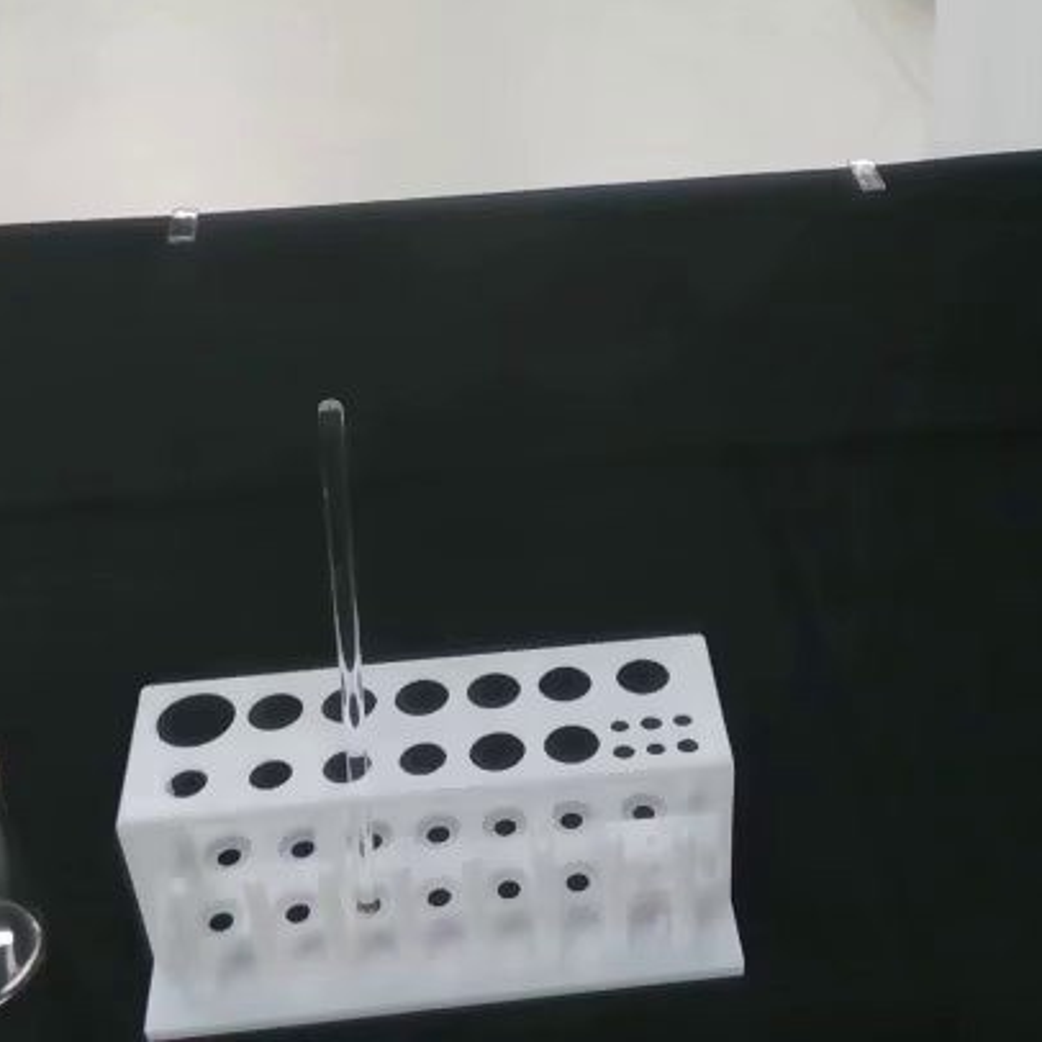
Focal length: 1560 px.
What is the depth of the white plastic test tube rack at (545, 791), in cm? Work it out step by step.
True size ≈ 22.6 cm
Edge pixels: (130, 865), (730, 803)
Size in pixels = √((730 - 130)² + (865 - 803)²) = 603 px
Depth = focal length · true size / size in pixels = 1560 · 22.6 / 603 = 58.5 cm
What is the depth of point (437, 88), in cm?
297.0
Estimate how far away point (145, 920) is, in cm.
60.3
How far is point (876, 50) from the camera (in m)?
3.11
